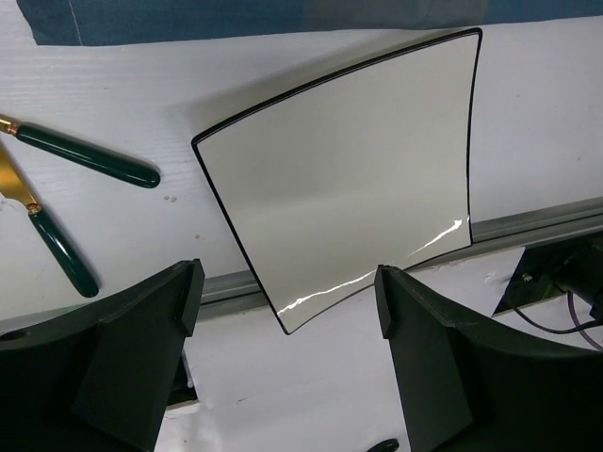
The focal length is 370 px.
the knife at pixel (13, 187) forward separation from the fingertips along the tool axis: 8.3 cm
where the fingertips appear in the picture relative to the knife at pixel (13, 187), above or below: below
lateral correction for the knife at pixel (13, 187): left
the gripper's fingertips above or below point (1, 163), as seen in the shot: below
